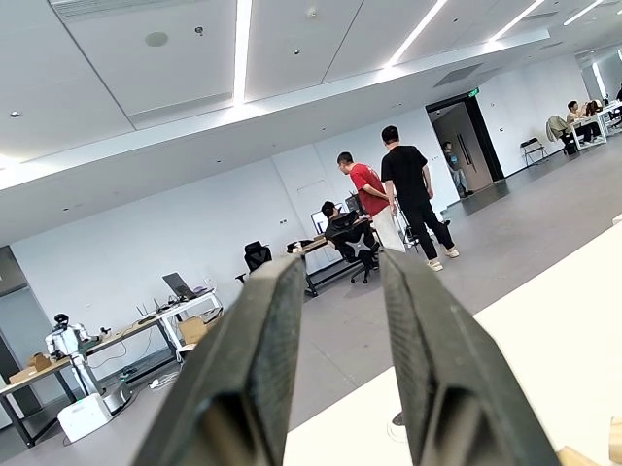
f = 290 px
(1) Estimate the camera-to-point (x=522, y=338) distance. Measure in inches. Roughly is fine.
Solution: 16
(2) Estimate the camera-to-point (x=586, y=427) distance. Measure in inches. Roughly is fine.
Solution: 10
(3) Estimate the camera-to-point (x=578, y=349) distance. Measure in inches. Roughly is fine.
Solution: 14
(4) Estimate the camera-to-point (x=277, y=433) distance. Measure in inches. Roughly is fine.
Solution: 3
